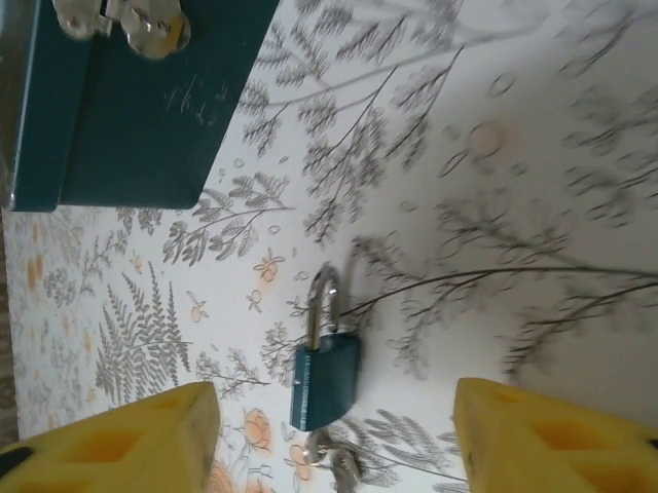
How far back from the lens is the point at (511,212)?
Depth: 9.8 cm.

distance from the padlock near (326,378) to the key near (336,459)?
It comes to 3.9 cm.

Estimate depth: the key near (336,459).
Estimated at 13.9 cm.

